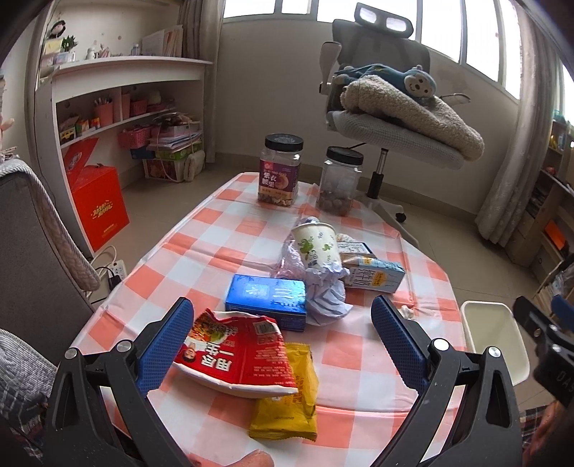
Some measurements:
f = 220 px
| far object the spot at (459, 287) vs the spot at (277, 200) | The spot at (459, 287). |
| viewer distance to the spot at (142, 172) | 129.2 cm. |
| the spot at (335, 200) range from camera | 53.7 cm. |
